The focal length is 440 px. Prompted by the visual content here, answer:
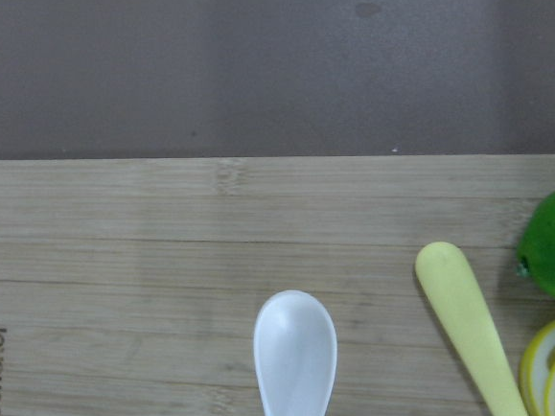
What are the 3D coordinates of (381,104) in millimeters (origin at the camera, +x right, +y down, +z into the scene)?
(53, -53, 225)

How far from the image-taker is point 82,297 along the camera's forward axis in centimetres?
22.5

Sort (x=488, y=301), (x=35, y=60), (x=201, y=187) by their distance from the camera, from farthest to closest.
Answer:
1. (x=35, y=60)
2. (x=201, y=187)
3. (x=488, y=301)

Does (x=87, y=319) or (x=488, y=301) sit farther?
(x=87, y=319)

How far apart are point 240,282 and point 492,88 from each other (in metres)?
0.15

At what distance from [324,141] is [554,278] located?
11.9 centimetres

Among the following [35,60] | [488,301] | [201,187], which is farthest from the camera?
[35,60]

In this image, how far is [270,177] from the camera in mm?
217

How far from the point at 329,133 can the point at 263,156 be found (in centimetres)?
3.6

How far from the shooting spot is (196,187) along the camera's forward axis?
8.73 inches

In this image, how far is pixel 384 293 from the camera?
20.4 cm

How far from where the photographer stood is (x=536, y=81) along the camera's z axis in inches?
8.17

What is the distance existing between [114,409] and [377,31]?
0.23 metres

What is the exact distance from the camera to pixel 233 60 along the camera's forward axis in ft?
0.79

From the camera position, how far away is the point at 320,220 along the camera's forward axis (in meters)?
0.21

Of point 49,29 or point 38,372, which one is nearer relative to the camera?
point 38,372

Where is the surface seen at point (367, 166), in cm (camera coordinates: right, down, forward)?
(4.3, -2.0, 21.0)

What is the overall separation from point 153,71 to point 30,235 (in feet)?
0.36

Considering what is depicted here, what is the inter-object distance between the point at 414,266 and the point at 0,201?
0.705ft

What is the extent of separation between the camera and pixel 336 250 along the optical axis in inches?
8.23

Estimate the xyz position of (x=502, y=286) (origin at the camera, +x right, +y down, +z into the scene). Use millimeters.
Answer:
(99, 34, 195)

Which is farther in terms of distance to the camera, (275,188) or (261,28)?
(261,28)

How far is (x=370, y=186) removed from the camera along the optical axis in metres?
0.21
